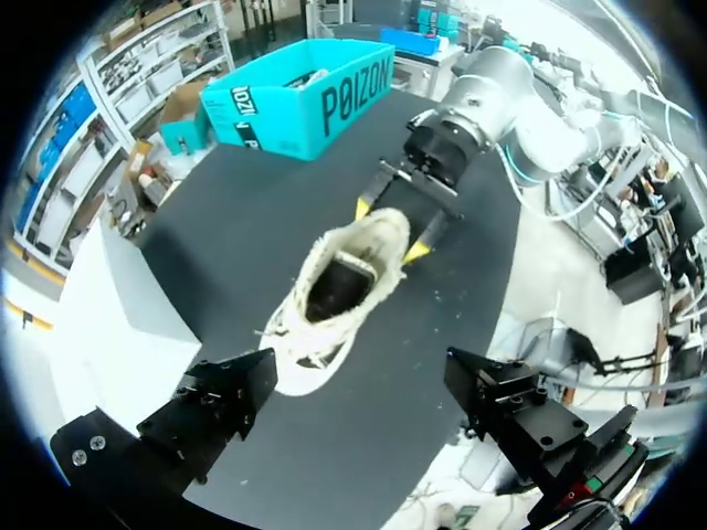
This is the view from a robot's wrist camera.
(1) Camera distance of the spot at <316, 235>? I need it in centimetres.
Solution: 34.0
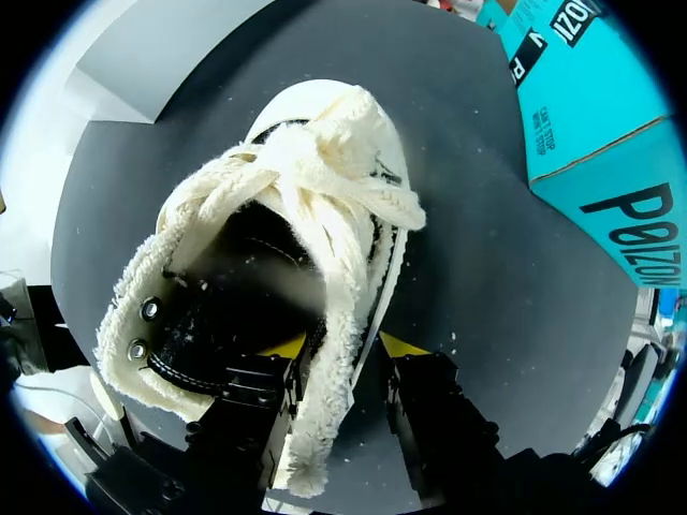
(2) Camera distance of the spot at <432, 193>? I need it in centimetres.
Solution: 13.7
